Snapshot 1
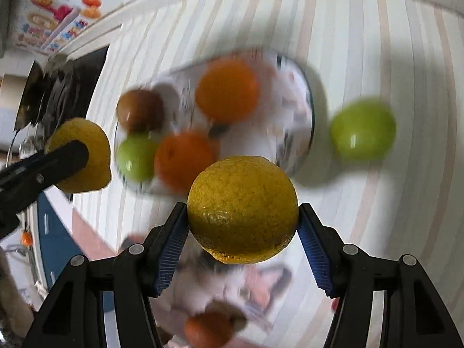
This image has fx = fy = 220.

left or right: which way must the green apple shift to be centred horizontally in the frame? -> Left
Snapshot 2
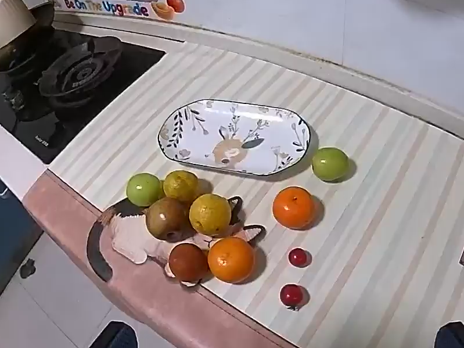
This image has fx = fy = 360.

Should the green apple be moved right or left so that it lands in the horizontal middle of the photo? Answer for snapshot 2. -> Left
